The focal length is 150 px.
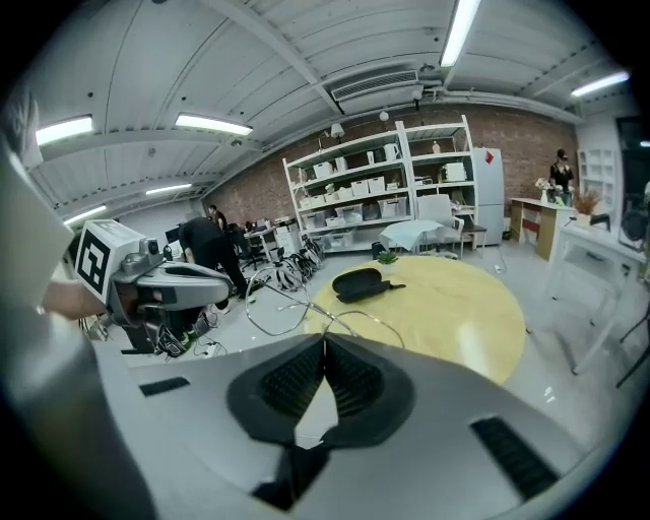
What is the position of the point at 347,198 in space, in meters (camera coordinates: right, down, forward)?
(0.373, -0.920, 2.301)

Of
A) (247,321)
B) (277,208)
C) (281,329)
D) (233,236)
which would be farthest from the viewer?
(277,208)

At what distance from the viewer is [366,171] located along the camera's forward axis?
7.270 ft

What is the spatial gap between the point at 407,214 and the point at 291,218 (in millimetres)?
2326

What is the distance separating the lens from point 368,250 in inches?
110.62

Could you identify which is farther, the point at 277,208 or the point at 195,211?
the point at 195,211

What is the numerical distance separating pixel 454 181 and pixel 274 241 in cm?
392.5

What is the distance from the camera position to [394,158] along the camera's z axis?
73.68 inches

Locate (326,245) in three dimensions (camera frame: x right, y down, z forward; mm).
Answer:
(44, -213, 2731)

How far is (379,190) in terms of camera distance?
210.8 cm

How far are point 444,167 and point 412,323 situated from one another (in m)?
2.498

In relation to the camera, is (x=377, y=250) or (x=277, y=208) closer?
(x=377, y=250)

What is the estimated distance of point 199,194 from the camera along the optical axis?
14.190 ft

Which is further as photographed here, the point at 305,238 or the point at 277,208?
the point at 277,208

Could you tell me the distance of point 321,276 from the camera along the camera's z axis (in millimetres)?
2256

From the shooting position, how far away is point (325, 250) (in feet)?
9.134

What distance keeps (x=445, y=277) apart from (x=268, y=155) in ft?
13.254

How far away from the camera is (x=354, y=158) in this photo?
8.181 feet

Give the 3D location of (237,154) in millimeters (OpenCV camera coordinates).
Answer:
(-2200, -2593, 3154)

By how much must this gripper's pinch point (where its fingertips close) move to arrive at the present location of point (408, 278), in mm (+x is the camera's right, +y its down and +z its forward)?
(288, 19, 362)

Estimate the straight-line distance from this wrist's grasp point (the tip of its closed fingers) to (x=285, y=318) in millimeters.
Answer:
1604

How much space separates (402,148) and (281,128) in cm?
249.9

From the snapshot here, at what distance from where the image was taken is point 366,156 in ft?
7.904

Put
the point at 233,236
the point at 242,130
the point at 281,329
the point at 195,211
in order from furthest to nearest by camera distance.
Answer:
1. the point at 195,211
2. the point at 233,236
3. the point at 242,130
4. the point at 281,329

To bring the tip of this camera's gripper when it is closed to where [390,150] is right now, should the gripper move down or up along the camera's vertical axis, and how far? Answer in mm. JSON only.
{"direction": "up", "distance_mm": 1575}

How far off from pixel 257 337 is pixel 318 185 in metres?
2.621

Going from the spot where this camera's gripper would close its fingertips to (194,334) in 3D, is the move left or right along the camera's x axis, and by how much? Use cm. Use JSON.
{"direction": "left", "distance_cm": 148.0}
